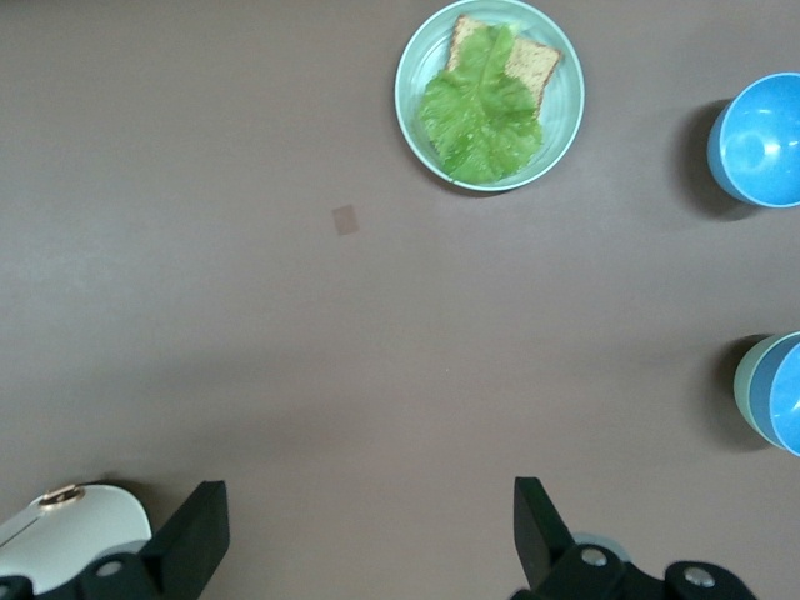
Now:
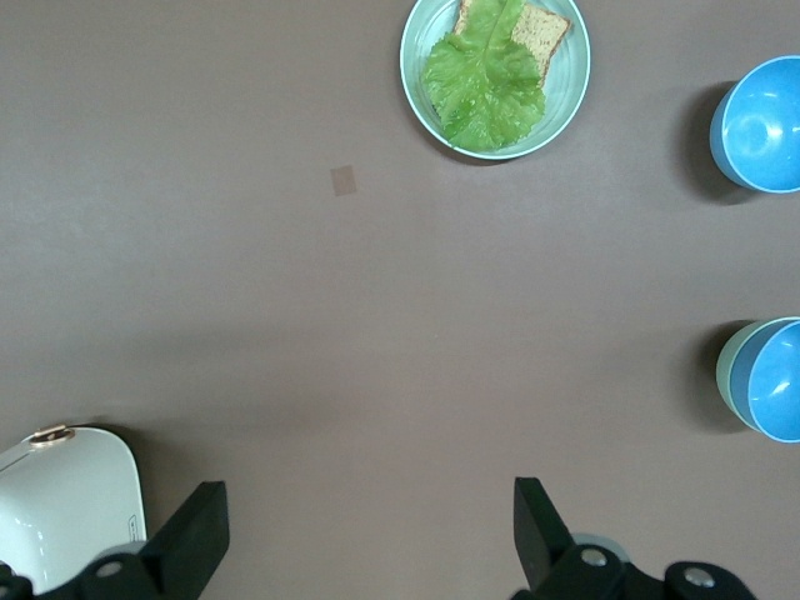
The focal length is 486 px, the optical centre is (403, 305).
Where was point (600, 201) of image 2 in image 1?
[603, 225]
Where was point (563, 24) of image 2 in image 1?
[554, 55]
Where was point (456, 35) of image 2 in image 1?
[450, 72]
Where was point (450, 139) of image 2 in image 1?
[450, 173]
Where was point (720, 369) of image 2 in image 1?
[738, 386]
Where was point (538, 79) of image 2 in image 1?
[533, 110]
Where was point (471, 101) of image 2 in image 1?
[469, 135]
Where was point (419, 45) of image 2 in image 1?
[413, 83]
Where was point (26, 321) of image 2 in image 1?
[32, 380]
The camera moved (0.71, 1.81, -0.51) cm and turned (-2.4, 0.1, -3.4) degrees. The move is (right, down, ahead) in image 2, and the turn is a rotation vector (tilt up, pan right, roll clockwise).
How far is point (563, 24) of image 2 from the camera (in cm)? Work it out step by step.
Same point in image 1: (554, 55)
Lens distortion: small
Without the rotation = (554, 55) rotated by (2.4, -0.1, 3.4) degrees = (572, 39)
Shift in y = 39 − 24 = 15 px
Pixels from centre = 39 − 305 = -266 px
Depth = (focal length × move down − pixels from centre × move ahead) ÷ shift = (486 × 1.81 − (-266) × (-0.51)) ÷ 15 = (879.66 − 135.66) ÷ 15 = 744 ÷ 15 = 49.6 cm
